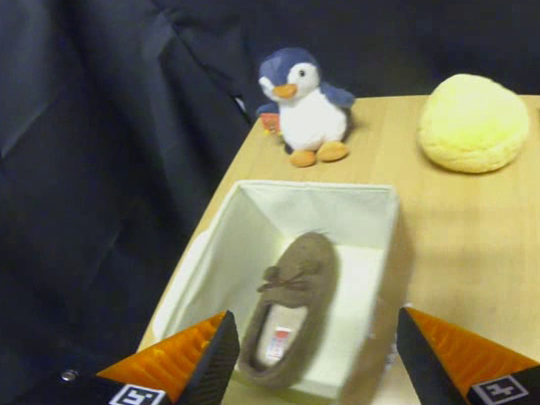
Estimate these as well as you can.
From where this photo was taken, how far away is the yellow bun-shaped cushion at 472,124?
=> 35.1cm
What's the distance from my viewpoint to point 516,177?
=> 37.8cm
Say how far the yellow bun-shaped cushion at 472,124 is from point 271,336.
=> 39.2cm
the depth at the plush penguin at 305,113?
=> 50.6cm
